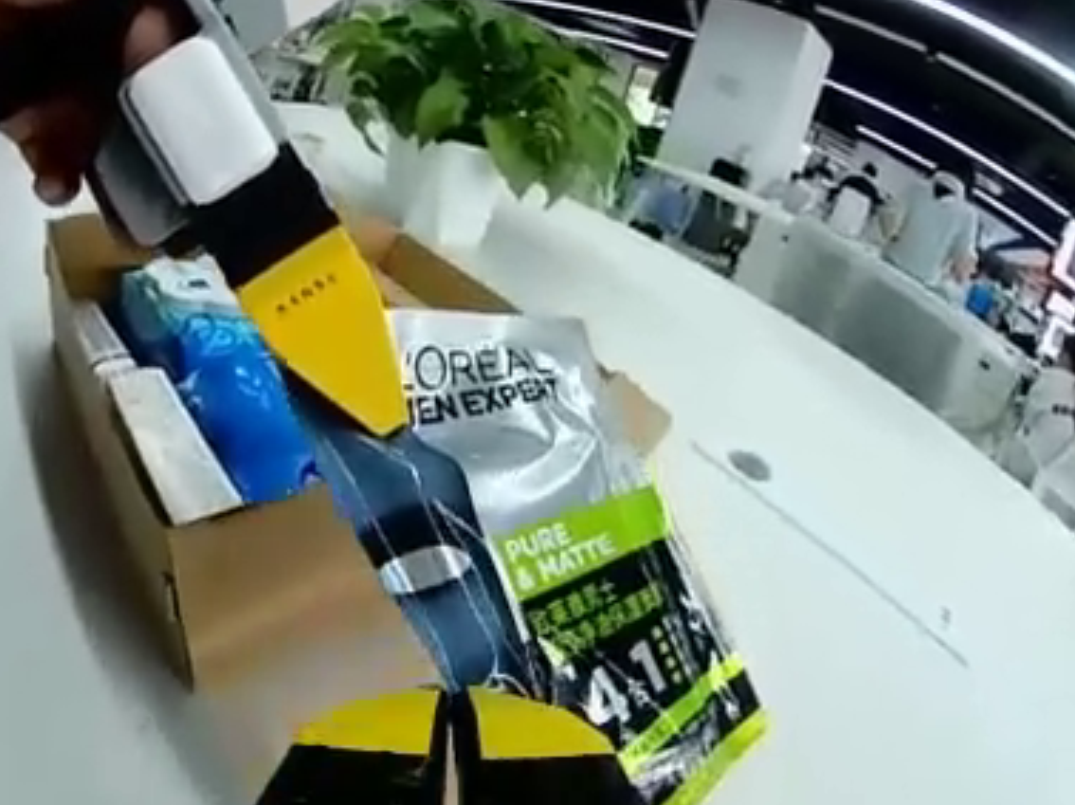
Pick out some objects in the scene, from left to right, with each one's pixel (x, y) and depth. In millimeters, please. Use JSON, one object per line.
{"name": "blue plastic package", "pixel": [180, 317], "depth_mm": 302}
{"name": "white box", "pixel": [189, 484], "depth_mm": 197}
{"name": "brown cardboard box", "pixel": [280, 601], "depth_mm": 193}

